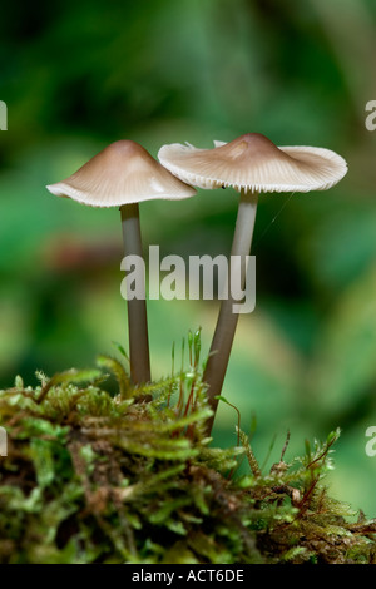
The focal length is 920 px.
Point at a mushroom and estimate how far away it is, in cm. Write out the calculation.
Position in the image: (248, 181)
Endpoints: (208, 431), (263, 135)
Span in the image = √((263 - 208)² + (431 - 135)²) = 301 px
Physical span ≈ 4.7 cm
Depth = focal length × physical span / span in the image = 920 × 4.7 / 301 = 14.4 cm
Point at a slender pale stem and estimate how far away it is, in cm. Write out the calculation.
Position in the image: (228, 303)
Endpoints: (208, 434), (253, 193)
Span in the image = √((253 - 208)² + (434 - 193)²) = 245 px
Physical span ≈ 4.0 cm
Depth = focal length × physical span / span in the image = 920 × 4.0 / 245 = 15.0 cm
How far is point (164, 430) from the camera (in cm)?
11.8
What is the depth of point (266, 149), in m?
0.144
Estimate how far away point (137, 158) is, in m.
0.144
